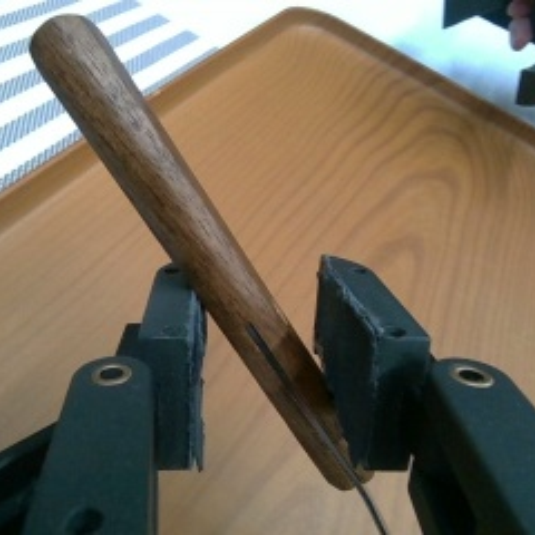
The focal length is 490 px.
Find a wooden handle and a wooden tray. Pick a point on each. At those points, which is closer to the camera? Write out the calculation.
Wooden handle: pixel (85, 74), depth ≈ 8.0 cm
Wooden tray: pixel (362, 166), depth ≈ 26.5 cm
Depths: 8.0 < 26.5
Answer: wooden handle
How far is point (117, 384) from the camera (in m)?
0.067
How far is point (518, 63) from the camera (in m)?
0.430
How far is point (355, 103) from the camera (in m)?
0.303
